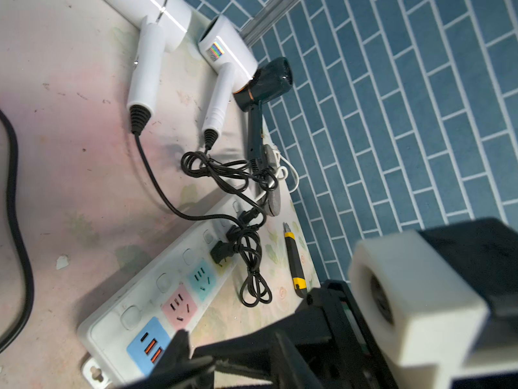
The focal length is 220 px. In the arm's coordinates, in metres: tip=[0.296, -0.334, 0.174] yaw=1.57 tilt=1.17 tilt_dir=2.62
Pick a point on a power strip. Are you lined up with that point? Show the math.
Power strip: pixel (163, 301)
Spot straight below the gripper: (230, 332)
Offset right in the picture ~ 0.048 m, after correcting for the viewing angle (in raw pixels, the point is left of the landing spot)
Offset up in the picture ~ 0.021 m
Picture right, in the arm's axes = (cos(yaw), sin(yaw)) = (cos(1.57), sin(1.57)) = (0.001, 1.000)
Picture up, in the arm's axes = (-sin(yaw), cos(yaw)) = (-1.000, 0.001)
Move = offset right * picture right + offset up * picture up = 0.048 * (0.001, 1.000) + 0.021 * (-1.000, 0.001) = (-0.021, 0.048) m
New position = tip + move = (0.296, -0.334) + (-0.021, 0.048) = (0.275, -0.286) m
Distance to move = sqrt((-0.021)**2 + 0.048**2) = 0.052 m
Lined up (within 0.02 m)? 0.052 >= 0.02, so no
